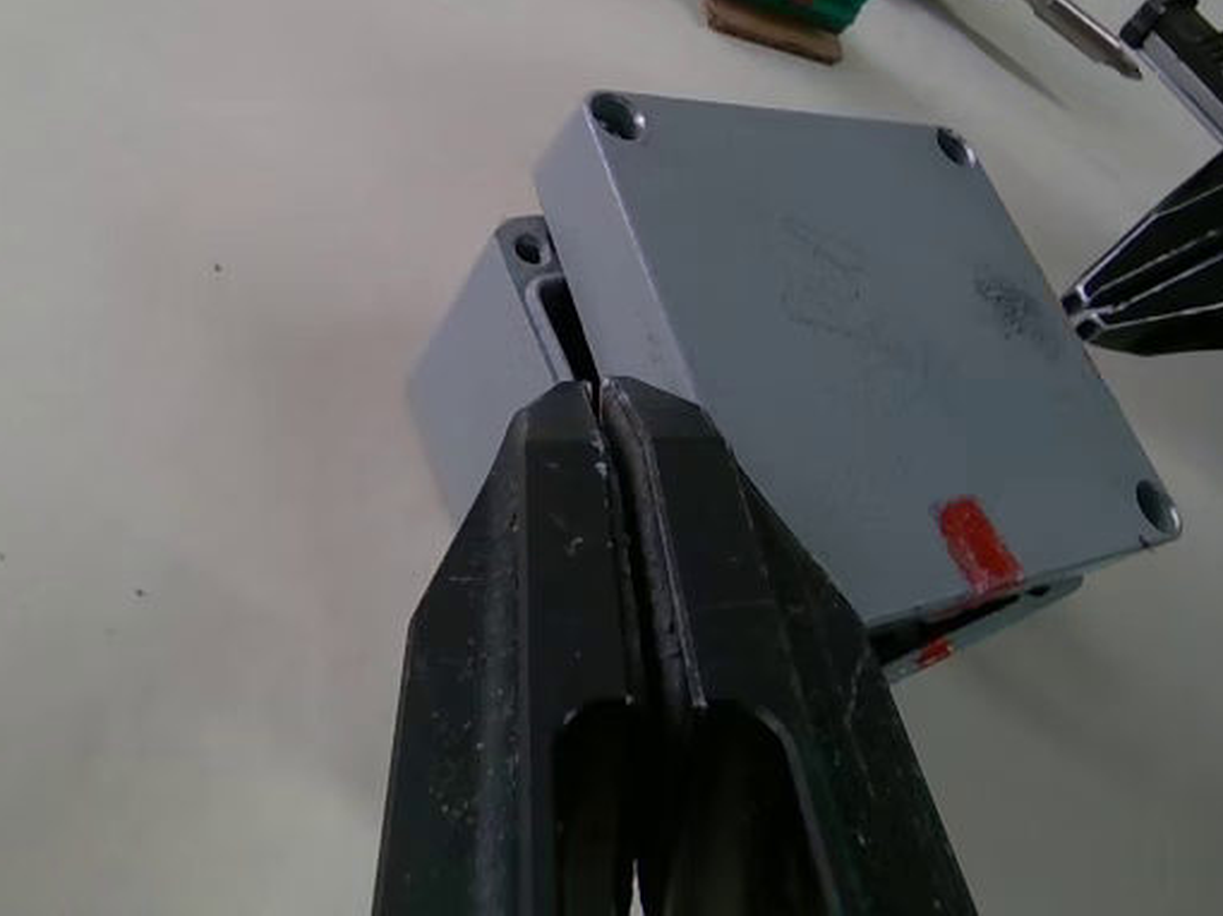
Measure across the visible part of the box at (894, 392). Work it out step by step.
Physical size ≈ 9.8 cm
Opposite edges: (487, 245), (1163, 490)
Apparent size = √((1163 - 487)² + (490 - 245)²) = 719 px
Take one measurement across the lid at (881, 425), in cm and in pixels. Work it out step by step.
Physical size ≈ 7.0 cm
Opposite edges: (696, 101), (981, 601)
Apparent size = √((981 - 696)² + (601 - 101)²) = 576 px
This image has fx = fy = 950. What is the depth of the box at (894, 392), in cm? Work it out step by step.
Distance from the camera = focal length × physical size / apparent size = 950 × 9.8 / 719 = 12.9 cm
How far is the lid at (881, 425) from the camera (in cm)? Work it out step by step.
Distance from the camera = focal length × physical size / apparent size = 950 × 7.0 / 576 = 11.5 cm
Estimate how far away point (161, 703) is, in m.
0.120
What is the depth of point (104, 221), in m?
0.150
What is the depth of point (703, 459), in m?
0.080
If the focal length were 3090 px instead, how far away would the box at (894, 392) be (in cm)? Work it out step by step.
Distance from the camera = focal length × physical size / apparent size = 3090 × 9.8 / 719 = 42.1 cm
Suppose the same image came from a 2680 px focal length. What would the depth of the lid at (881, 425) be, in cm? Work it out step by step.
Distance from the camera = focal length × physical size / apparent size = 2680 × 7.0 / 576 = 32.6 cm
